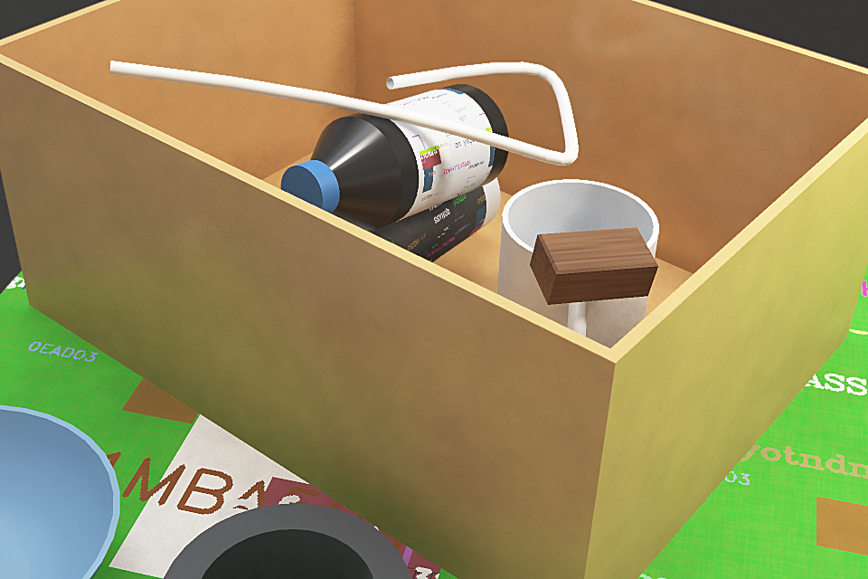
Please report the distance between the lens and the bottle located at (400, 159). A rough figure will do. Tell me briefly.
The depth is 652 mm.

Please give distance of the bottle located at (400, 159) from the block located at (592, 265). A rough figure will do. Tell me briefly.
approx 119 mm

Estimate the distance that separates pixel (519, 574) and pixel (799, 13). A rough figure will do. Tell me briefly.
I'd say 2341 mm.

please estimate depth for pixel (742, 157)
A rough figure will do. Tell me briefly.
About 728 mm.

